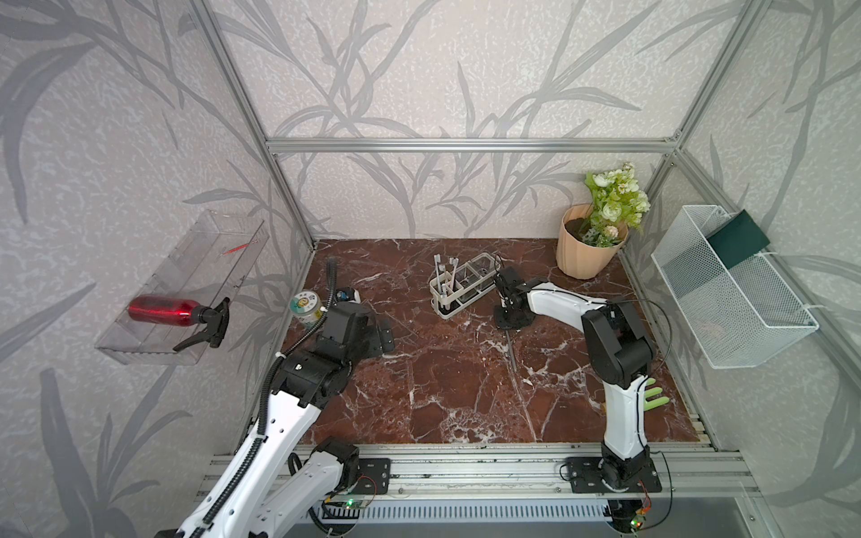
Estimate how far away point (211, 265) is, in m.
0.77
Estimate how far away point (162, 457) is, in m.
0.65
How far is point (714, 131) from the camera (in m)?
0.86
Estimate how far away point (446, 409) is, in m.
0.85
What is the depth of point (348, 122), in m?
0.93
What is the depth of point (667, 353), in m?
1.00
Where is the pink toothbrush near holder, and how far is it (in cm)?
(454, 261), 92.4 cm
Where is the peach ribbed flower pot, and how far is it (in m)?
(579, 258), 1.029 m
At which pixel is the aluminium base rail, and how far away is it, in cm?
(419, 472), 76.3 cm
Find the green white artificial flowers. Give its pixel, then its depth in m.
(619, 203), 0.933 m
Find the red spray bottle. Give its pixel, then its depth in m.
(174, 311), 0.557 m
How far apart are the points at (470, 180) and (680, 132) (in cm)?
61.0
